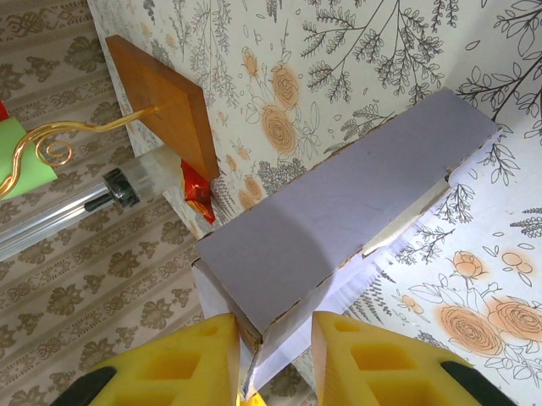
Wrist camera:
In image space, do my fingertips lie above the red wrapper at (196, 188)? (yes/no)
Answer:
no
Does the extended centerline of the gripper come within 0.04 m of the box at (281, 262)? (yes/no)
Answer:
yes
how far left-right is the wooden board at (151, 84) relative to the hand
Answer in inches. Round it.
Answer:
6 in to the left
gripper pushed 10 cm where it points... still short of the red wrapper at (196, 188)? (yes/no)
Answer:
yes
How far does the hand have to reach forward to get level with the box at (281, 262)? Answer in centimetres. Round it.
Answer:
1 cm
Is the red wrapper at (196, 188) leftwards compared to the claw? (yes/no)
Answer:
yes
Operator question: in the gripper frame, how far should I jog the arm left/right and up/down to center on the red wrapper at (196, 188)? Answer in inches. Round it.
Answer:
4 in to the left and 4 in down
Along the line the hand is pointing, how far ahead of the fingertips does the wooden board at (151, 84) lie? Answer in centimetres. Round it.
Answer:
34 cm
